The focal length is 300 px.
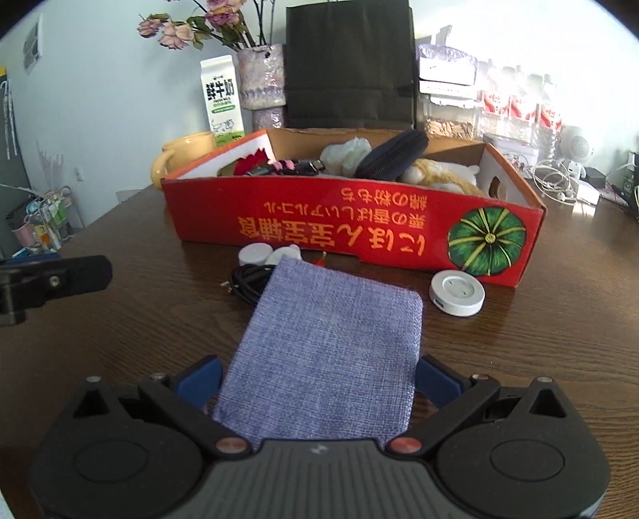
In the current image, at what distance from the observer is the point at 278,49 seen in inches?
18.27

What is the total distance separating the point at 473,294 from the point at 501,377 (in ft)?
0.208

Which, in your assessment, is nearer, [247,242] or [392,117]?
[247,242]

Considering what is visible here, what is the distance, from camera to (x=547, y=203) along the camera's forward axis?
1.125 feet

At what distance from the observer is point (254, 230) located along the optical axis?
0.817 ft

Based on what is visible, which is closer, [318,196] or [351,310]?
[351,310]

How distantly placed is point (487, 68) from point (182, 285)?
656mm

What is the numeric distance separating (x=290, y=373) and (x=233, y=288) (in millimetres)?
93

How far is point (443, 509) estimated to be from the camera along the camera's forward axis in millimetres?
36

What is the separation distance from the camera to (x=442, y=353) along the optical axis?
165 millimetres

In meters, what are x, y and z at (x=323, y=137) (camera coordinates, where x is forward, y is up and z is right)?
(0.391, 0.218, 0.004)

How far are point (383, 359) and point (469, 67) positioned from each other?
50.9cm

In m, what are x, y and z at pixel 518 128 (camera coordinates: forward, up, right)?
(0.436, 0.323, 0.401)

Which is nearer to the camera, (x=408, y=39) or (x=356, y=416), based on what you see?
(x=356, y=416)

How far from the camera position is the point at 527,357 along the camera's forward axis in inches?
6.05

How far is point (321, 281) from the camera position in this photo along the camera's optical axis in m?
0.166

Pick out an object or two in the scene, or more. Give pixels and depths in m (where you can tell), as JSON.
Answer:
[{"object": "black cable", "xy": [250, 281]}, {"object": "blue-purple fabric pouch", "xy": [331, 343]}, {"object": "red cardboard box", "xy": [352, 227], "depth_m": 0.217}, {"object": "white round puck", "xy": [457, 293], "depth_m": 0.192}]

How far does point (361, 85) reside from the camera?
464 mm
